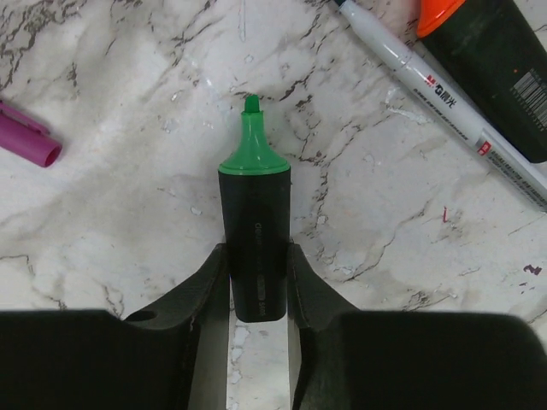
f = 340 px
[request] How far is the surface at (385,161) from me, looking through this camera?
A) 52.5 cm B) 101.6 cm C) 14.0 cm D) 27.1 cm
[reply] C
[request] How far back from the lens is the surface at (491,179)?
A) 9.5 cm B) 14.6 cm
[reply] B
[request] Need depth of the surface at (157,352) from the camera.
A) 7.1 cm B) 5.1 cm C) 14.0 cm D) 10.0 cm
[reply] B
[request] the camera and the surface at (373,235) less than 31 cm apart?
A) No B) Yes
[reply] B
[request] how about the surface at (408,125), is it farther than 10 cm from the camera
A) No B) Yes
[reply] B
